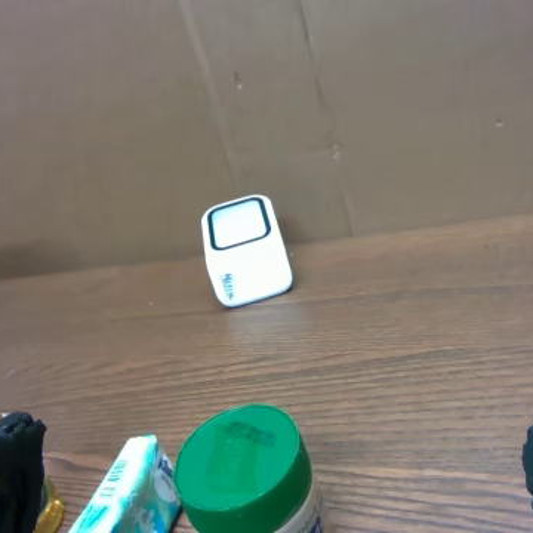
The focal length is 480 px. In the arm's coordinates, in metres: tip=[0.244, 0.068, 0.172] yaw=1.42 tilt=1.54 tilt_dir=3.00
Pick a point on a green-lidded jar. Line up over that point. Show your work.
Green-lidded jar: pixel (246, 486)
Going straight down, the gripper lands: below the picture
Offset right in the picture ≈ -0.051 m
Offset up in the picture ≈ 0.081 m
Picture right, in the arm's axes = (cos(yaw), sin(yaw)) = (cos(1.42), sin(1.42)) = (0.150, 0.989)
Picture up, in the arm's axes = (-sin(yaw), cos(yaw)) = (-0.989, 0.150)
Move = offset right · picture right + offset up · picture up = -0.051 · (0.150, 0.989) + 0.081 · (-0.989, 0.150) = (-0.088, -0.038) m
New position = tip + move = (0.244, 0.068) + (-0.088, -0.038) = (0.156, 0.030) m
Length of the move = √((-0.088)² + (-0.038)²) = 0.096 m
Already lined up (within 0.02 m)? 0.096 ≥ 0.02, so no
